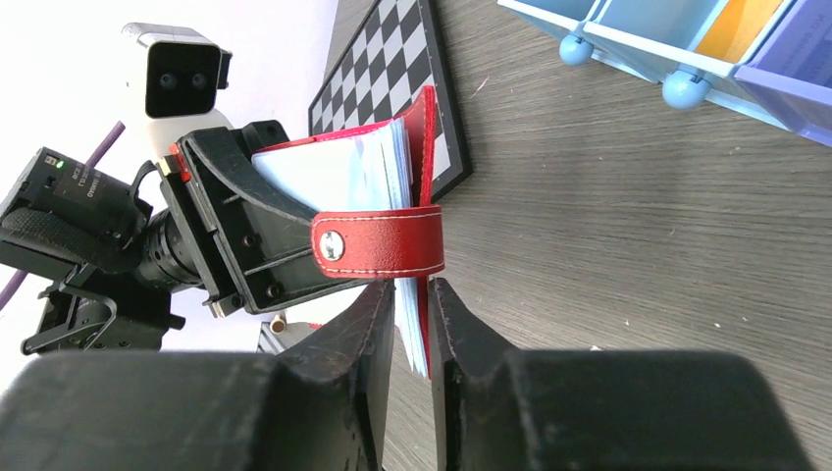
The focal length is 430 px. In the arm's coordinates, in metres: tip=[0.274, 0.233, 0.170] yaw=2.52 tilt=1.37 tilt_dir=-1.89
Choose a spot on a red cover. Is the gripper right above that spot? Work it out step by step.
Red cover: pixel (390, 239)
Going straight down, the gripper lands at: (409, 284)
Offset right in the picture ≈ 0.019 m, after correcting for the viewing angle (in raw pixels, the point is left of the landing spot)
Offset up in the picture ≈ 0.008 m
Picture right, in the arm's axes = (cos(yaw), sin(yaw)) = (cos(2.52), sin(2.52)) = (-0.813, 0.582)
Picture up, in the arm's axes = (-sin(yaw), cos(yaw)) = (-0.582, -0.813)
Move = offset right × picture right + offset up × picture up = 0.019 × (-0.813, 0.582) + 0.008 × (-0.582, -0.813) = (-0.020, 0.005) m
New position = tip + move = (0.274, 0.233) + (-0.020, 0.005) = (0.254, 0.238) m
Length of the move = √((-0.020)² + 0.005²) = 0.021 m
Lined up (within 0.02 m)? 0.021 ≥ 0.02, so no
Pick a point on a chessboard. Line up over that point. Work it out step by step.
Chessboard: pixel (390, 63)
Going straight down, the gripper lands at: (409, 284)
Offset right in the picture ≈ -0.214 m
Offset up in the picture ≈ 0.308 m
Picture right, in the arm's axes = (cos(yaw), sin(yaw)) = (cos(2.52), sin(2.52)) = (-0.813, 0.582)
Picture up, in the arm's axes = (-sin(yaw), cos(yaw)) = (-0.582, -0.813)
Move = offset right × picture right + offset up × picture up = -0.214 × (-0.813, 0.582) + 0.308 × (-0.582, -0.813) = (-0.005, -0.375) m
New position = tip + move = (0.274, 0.233) + (-0.005, -0.375) = (0.269, -0.142) m
Length of the move = √((-0.005)² + (-0.375)²) = 0.375 m
Lined up before moving (within 0.02 m)? 0.375 ≥ 0.02, so no
